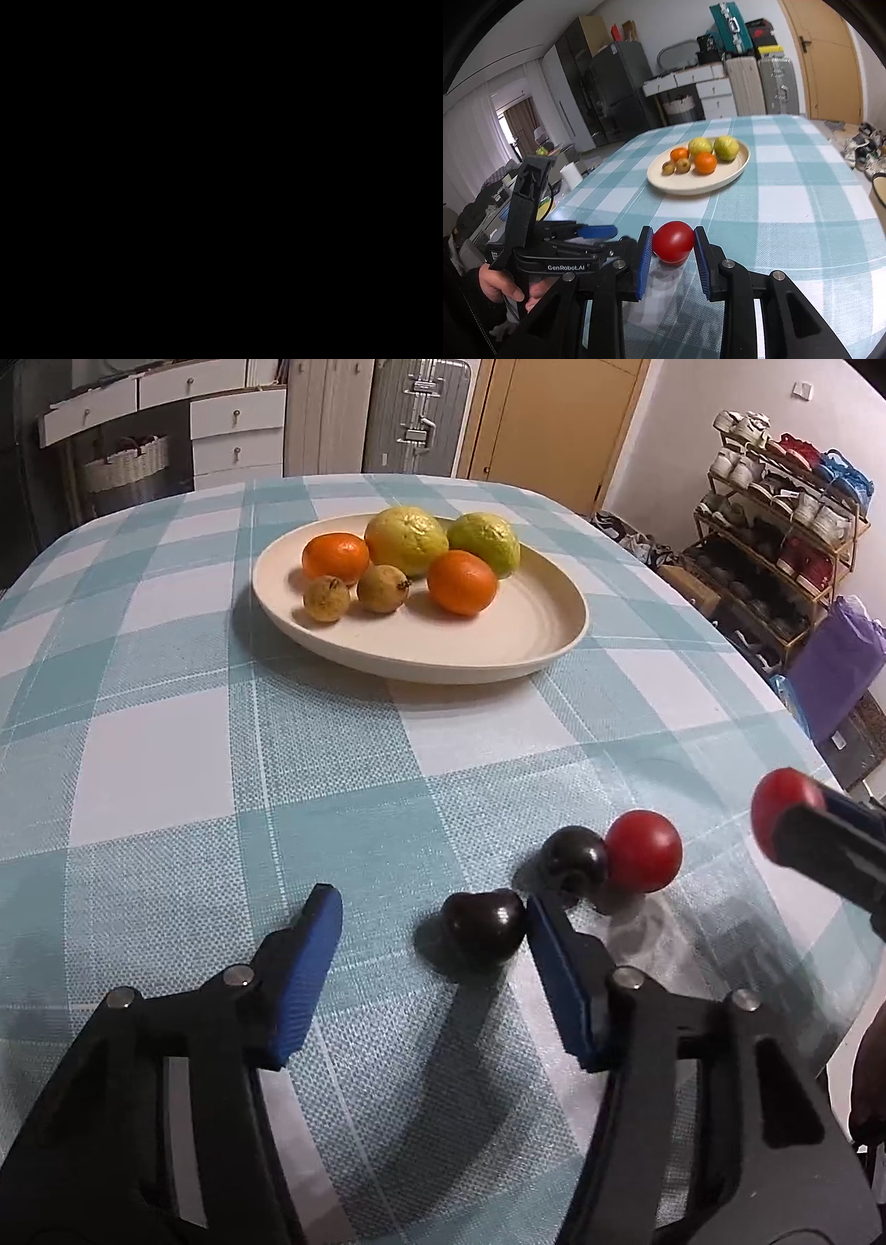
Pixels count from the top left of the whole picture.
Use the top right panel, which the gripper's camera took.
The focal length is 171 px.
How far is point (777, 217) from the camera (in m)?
0.182
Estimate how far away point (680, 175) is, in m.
0.326
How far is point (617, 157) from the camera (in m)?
0.559
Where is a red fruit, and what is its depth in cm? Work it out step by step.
Location: (673, 243)
Endpoints: (655, 232), (690, 252)
Size in the image = sqrt((690 - 655)**2 + (252 - 232)**2) = 40 px
Physical size ~ 2.7 cm
Distance = focal length * physical size / size in the image = 171 * 2.7 / 40 = 11.5 cm
